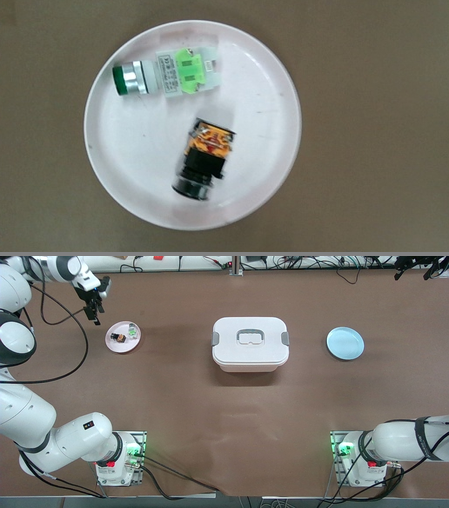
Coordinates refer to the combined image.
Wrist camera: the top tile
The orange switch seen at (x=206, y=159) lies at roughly 28.7 centimeters from the camera.
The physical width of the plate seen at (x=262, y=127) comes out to 18.5 centimeters.
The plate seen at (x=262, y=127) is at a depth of 32.7 centimeters.
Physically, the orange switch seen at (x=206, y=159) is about 6.8 centimeters in length.
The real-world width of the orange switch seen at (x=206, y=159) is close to 3.4 centimeters.
